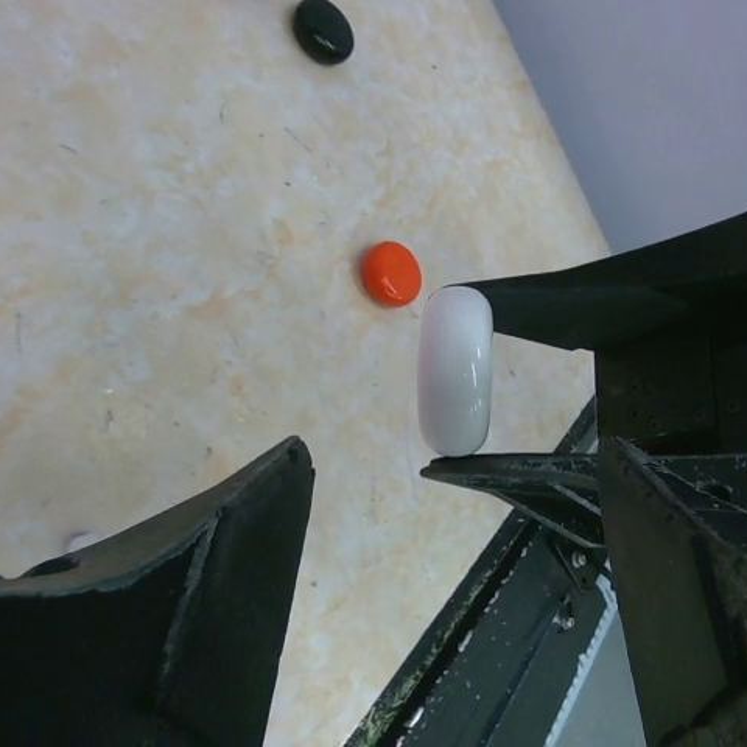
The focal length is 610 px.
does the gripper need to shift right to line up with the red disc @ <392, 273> Nope
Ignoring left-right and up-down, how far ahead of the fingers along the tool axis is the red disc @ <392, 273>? 25.7 centimetres from the fingertips.
